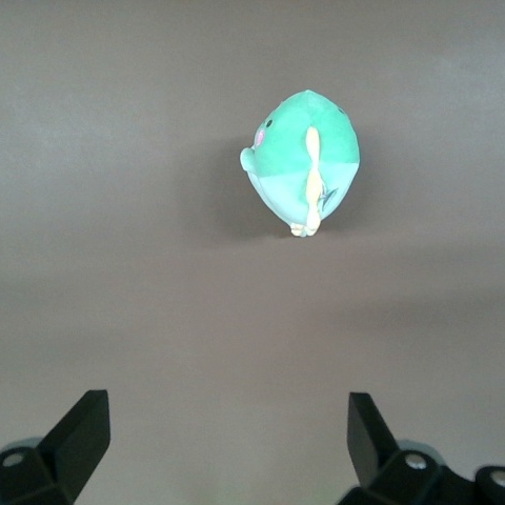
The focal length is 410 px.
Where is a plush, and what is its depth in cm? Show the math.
Position in the image: (300, 163)
Opposite edges: (262, 124), (345, 195)
Size in the image = sqrt((345 - 262)^2 + (195 - 124)^2) = 109 px
Real size: about 10.6 cm
Depth = focal length * real size / size in the image = 410 * 10.6 / 109 = 39.9 cm
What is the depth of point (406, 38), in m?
0.514
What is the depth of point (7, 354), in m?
0.598
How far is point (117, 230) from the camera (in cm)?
56.2
